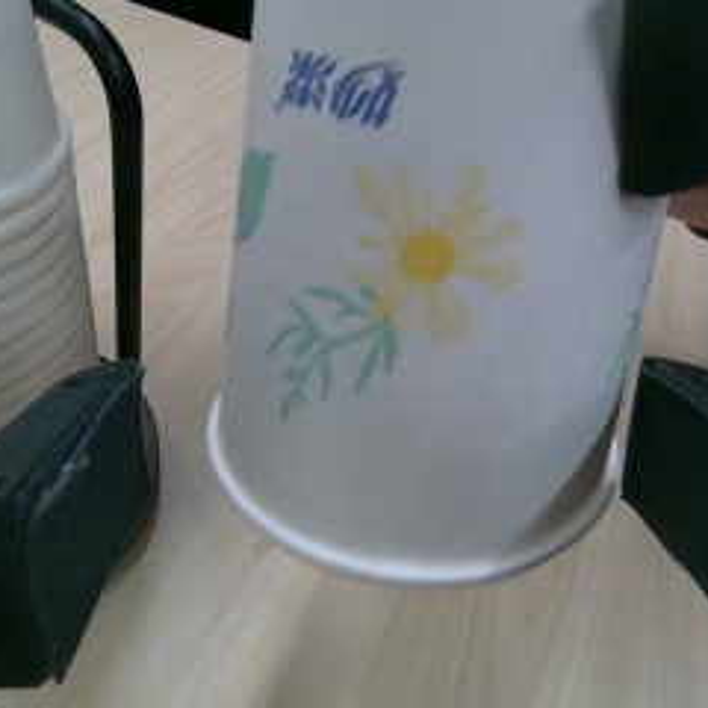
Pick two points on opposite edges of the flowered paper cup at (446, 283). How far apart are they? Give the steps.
Actual span ≈ 5.2 cm
Edge pixels: (237, 260), (642, 306)
Span in pixels = sqrt((642 - 237)^2 + (306 - 260)^2) = 408 px
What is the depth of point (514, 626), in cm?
18.9
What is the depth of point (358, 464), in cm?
8.2
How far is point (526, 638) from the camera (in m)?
0.187
